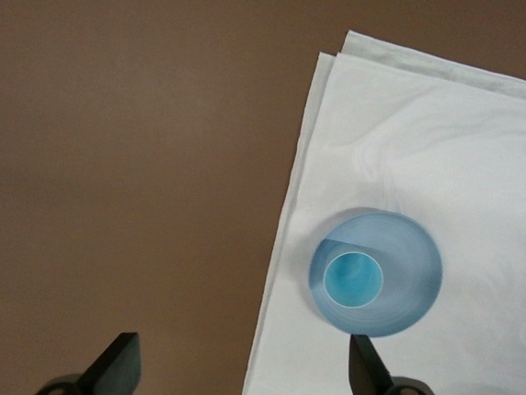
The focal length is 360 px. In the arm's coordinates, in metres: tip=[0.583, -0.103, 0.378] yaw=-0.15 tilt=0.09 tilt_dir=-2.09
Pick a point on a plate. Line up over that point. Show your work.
Plate: at (413, 273)
Spot straight below the gripper: (267, 218)
Error right in the image ≈ 0.220 m
Error up in the image ≈ -0.086 m
Image right, in the arm's axes = (cos(yaw), sin(yaw)) = (cos(-0.15), sin(-0.15)) = (0.989, -0.149)
Image up, in the arm's axes = (-sin(yaw), cos(yaw)) = (0.149, 0.989)
Move = error right × image right + error up × image up = 0.220 × (0.989, -0.149) + (-0.086) × (0.149, 0.989) = (0.205, -0.118) m
Goal = tip + move = (0.583, -0.103) + (0.205, -0.118) = (0.788, -0.221) m
Distance to move = √(0.205² + (-0.118)²) = 0.237 m
Lined up before moving (within 0.02 m)? 0.237 ≥ 0.02, so no
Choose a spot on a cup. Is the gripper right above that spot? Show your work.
Cup: at (353, 276)
Spot straight below the gripper: (267, 218)
Error right in the image ≈ 0.130 m
Error up in the image ≈ -0.091 m
Image right, in the arm's axes = (cos(yaw), sin(yaw)) = (cos(-0.15), sin(-0.15)) = (0.989, -0.149)
Image up, in the arm's axes = (-sin(yaw), cos(yaw)) = (0.149, 0.989)
Move = error right × image right + error up × image up = 0.130 × (0.989, -0.149) + (-0.091) × (0.149, 0.989) = (0.115, -0.109) m
Goal = tip + move = (0.583, -0.103) + (0.115, -0.109) = (0.698, -0.212) m
Distance to move = √(0.115² + (-0.109)²) = 0.158 m
Lined up (within 0.02 m)? 0.158 ≥ 0.02, so no
